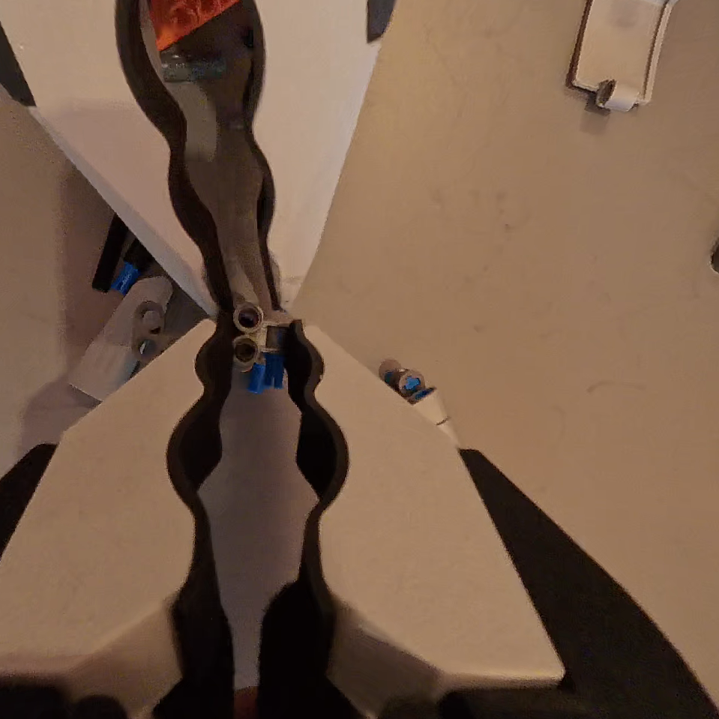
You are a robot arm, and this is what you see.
Measured from the camera, the farther of the spot at pixel (40, 467) and the spot at pixel (100, 280) is the spot at pixel (100, 280).
Measured from the camera, the farther of the spot at pixel (121, 654) and the spot at pixel (546, 209) is the spot at pixel (546, 209).
Measured from the camera, the farther of the spot at pixel (246, 267) and the spot at pixel (109, 504) is the spot at pixel (246, 267).
The distance from the camera to the spot at pixel (424, 553) is 78 millimeters.
The segment joining the spot at pixel (100, 280) and the spot at pixel (424, 553) has a length of 126 millimeters.
